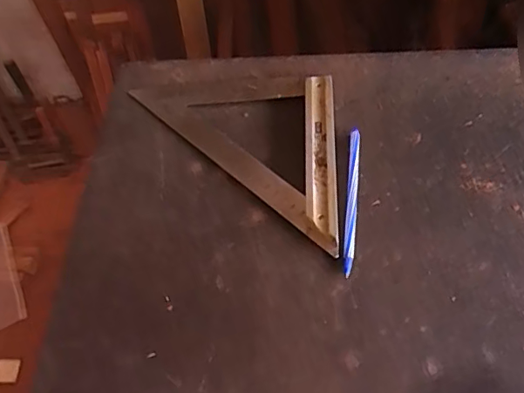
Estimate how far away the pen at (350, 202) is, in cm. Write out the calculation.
Edges: (356, 128), (346, 277)
Actual size across the line of sight ≈ 12.1 cm
Size in the image = √((356 − 346)² + (277 − 128)²) = 149 px
Focal length ≈ 510 px
Depth = focal length × actual size ÷ size in the image = 510 × 12.1 ÷ 149 = 41.4 cm
